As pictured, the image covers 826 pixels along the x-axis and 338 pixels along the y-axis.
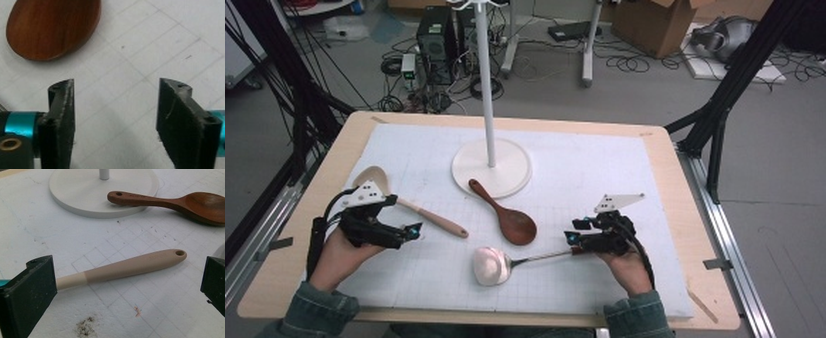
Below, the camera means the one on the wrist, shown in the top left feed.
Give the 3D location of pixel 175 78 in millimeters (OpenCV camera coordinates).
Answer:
(39, -4, 163)

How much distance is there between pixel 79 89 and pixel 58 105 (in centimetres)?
8.7

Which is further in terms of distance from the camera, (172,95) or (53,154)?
(172,95)

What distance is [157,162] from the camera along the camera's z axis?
5.38 inches

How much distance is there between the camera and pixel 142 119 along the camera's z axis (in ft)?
0.495

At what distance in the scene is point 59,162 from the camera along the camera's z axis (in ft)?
0.236

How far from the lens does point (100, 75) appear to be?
17.1cm

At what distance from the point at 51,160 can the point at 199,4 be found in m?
0.169

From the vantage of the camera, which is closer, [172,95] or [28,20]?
[172,95]

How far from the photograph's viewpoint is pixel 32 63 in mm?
185

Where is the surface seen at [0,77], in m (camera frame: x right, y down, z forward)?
(-0.082, -0.005, 0.181)

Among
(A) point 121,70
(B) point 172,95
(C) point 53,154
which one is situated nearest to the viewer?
(C) point 53,154

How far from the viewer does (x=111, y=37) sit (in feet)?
0.617

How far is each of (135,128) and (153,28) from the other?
7.7 cm

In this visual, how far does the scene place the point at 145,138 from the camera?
145mm

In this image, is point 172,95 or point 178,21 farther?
point 178,21

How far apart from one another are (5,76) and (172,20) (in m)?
0.128

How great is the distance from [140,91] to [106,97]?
0.022 metres

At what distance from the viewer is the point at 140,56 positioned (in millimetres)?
176

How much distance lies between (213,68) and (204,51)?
0.046 ft

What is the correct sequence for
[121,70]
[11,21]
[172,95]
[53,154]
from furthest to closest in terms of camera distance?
[11,21], [121,70], [172,95], [53,154]

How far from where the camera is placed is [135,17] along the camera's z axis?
0.196m

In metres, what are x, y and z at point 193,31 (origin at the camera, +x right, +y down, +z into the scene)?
(0.055, -0.036, 0.182)
